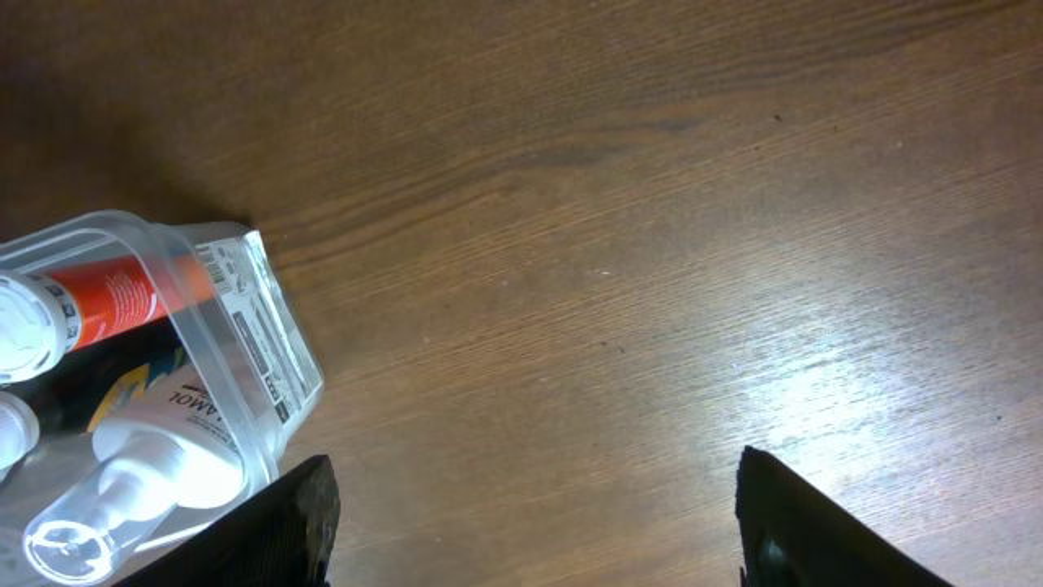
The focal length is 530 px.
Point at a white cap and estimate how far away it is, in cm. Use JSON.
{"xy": [30, 308], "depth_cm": 15.5}
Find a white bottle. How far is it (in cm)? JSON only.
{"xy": [165, 447], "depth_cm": 20.8}
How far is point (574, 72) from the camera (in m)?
0.27
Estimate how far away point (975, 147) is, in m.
0.28
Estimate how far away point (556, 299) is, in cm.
29.8
